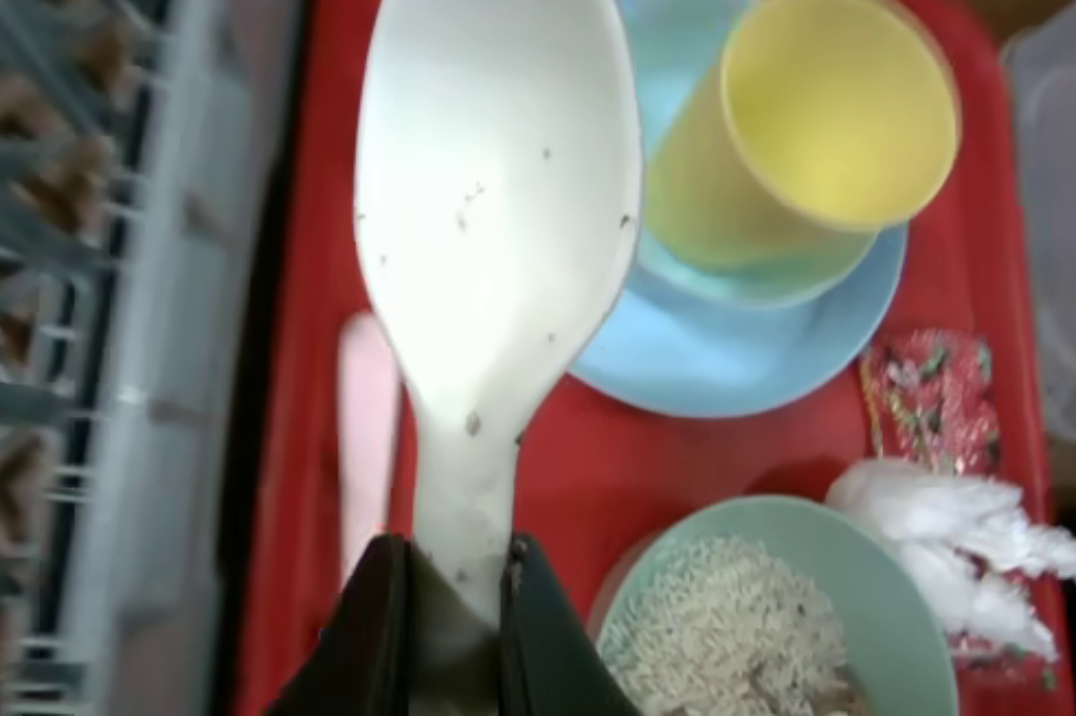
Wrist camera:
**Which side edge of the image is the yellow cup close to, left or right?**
right

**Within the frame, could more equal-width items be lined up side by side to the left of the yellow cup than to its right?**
yes

